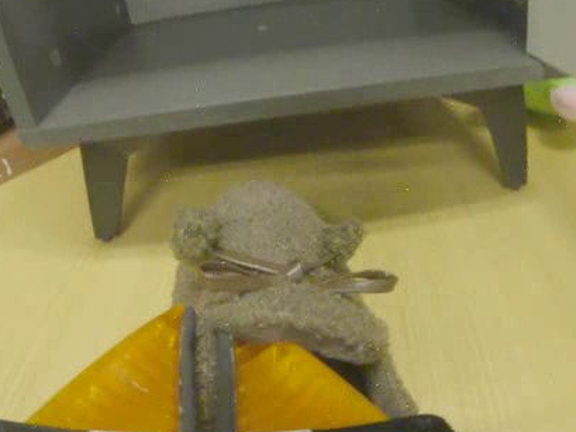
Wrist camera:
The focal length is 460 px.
Query: which one closer to camera, the surface at (x=128, y=389) or the surface at (x=335, y=214)?
Result: the surface at (x=128, y=389)
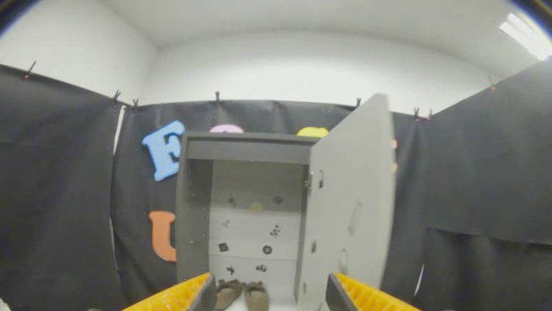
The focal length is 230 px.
Query: which one closer to camera, the surface at (x=96, y=158) or the grey shoe cabinet at (x=194, y=207)?
Result: the grey shoe cabinet at (x=194, y=207)
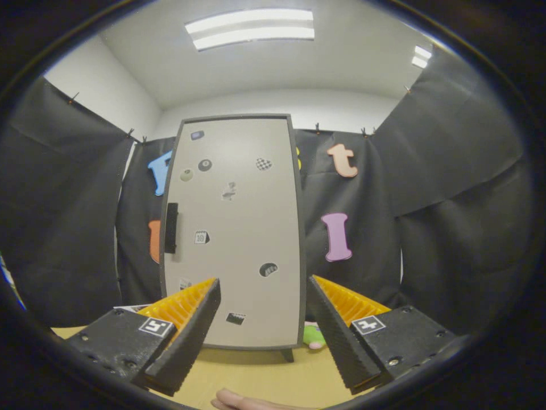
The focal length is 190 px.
Query: which one closer to camera, the surface at (x=201, y=250) or the surface at (x=319, y=158)?
Result: the surface at (x=201, y=250)
